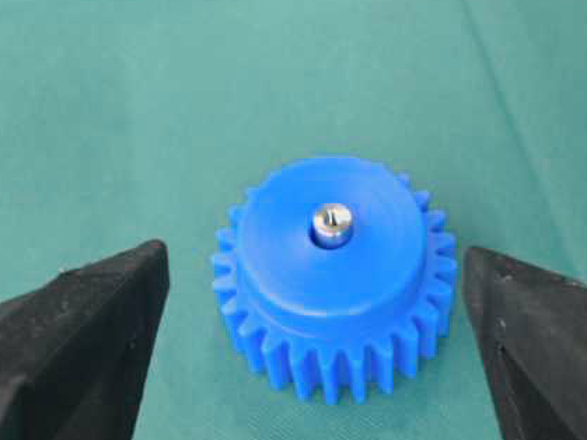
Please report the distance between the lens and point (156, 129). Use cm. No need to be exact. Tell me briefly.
Estimated at 37 cm.

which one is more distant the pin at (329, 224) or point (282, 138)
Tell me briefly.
Point (282, 138), it's more distant.

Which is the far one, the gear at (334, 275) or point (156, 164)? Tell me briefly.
Point (156, 164) is further away.

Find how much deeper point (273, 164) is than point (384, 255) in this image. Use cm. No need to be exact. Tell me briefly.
My estimate is 8 cm.

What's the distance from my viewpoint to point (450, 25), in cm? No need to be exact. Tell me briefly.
Point (450, 25) sits about 38 cm away.

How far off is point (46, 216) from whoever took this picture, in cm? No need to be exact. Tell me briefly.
Its depth is about 35 cm.

